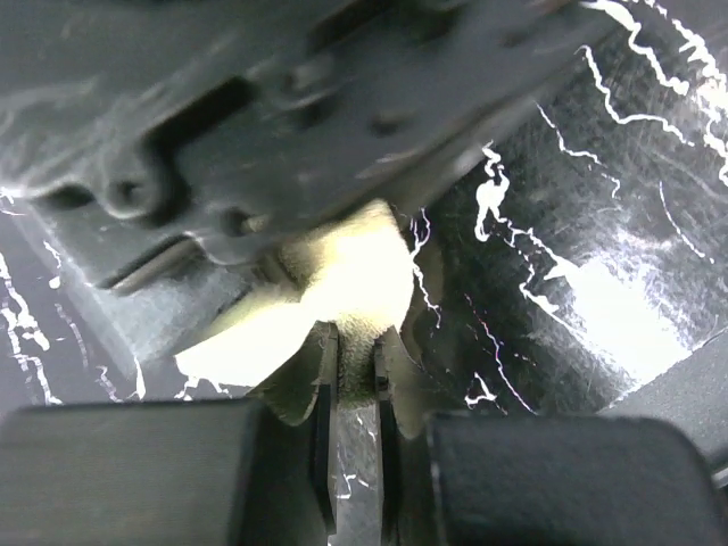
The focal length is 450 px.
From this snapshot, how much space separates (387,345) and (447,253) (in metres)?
0.054

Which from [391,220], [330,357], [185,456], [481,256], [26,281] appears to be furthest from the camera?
[26,281]

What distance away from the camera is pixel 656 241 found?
0.138 metres

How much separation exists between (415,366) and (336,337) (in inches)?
1.33

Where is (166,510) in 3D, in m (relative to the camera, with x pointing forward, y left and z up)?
(0.031, 0.014, -0.017)

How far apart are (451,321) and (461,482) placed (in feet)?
0.394

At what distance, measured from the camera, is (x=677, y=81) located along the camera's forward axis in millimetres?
135

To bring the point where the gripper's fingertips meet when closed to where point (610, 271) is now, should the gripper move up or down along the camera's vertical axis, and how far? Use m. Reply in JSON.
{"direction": "up", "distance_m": 0.021}

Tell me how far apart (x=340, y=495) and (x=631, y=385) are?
0.116 m

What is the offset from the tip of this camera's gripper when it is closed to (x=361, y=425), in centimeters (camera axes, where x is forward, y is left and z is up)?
(2.5, 0.0, -3.9)

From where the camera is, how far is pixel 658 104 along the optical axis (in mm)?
137

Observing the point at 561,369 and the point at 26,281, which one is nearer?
the point at 561,369

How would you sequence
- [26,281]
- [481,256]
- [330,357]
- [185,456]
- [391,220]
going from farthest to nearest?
[26,281], [481,256], [391,220], [330,357], [185,456]

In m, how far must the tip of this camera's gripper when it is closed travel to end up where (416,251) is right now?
0.038

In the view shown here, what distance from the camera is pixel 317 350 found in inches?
4.48

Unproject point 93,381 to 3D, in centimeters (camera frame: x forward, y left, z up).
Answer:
(22.2, 13.7, -5.3)

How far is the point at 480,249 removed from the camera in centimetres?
15.7

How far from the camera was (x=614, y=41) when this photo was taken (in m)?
0.140

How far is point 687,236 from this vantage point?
136 millimetres

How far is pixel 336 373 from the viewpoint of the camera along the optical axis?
120mm

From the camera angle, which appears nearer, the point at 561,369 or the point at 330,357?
the point at 330,357

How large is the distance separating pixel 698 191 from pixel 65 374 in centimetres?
28.5

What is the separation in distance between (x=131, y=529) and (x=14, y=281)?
27.5 cm

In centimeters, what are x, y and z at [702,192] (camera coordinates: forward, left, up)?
(13.4, -10.3, 2.6)

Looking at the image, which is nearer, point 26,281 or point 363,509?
point 363,509

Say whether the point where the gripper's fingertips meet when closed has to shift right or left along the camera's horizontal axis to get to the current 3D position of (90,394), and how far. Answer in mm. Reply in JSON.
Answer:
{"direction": "left", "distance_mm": 138}

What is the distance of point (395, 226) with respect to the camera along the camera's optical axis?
134 millimetres
